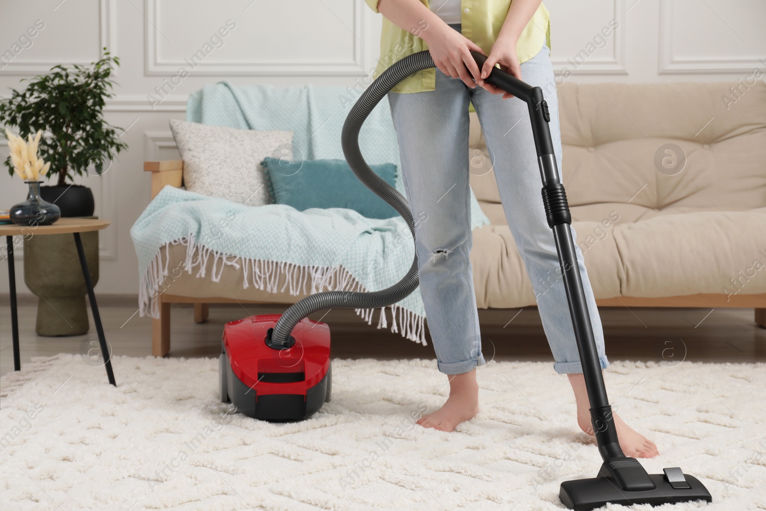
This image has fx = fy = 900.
I'm about to grab the vacuum metal wand located at 566,256. How wide is it? Answer in m. Format: JSON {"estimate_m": 0.03}
Between the vacuum metal wand located at 566,256 and the teal pillow located at 326,185, which is further from where the shot was taken? Format: JSON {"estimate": "teal pillow"}
How long is the vacuum metal wand located at 566,256 physically? Answer in m. Format: JSON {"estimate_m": 0.81}
hey which is further back, the mint green throw blanket or the corrugated vacuum hose located at 379,189
Format: JSON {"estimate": "mint green throw blanket"}
From where this photo was taken, how far away is the beige textured pillow located at 227,160? Answer in m. Format: JSON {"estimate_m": 3.08}
